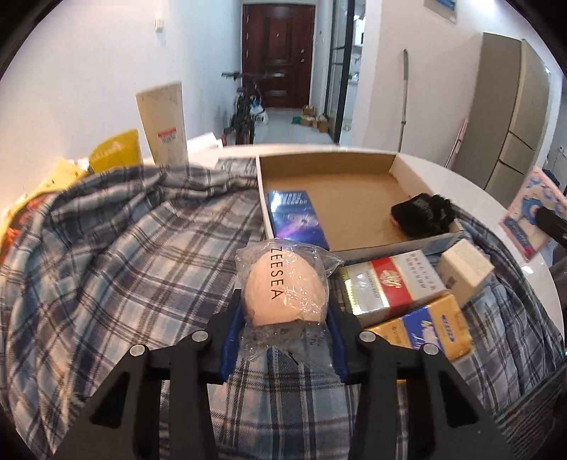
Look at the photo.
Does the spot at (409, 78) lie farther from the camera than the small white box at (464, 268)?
Yes.
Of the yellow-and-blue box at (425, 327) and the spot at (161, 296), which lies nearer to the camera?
The yellow-and-blue box at (425, 327).
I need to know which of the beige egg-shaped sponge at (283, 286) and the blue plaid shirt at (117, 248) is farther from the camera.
The blue plaid shirt.
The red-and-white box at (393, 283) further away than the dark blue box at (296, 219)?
No.
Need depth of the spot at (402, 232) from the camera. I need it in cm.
25.0 cm.
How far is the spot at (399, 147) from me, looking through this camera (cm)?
130.2 cm.
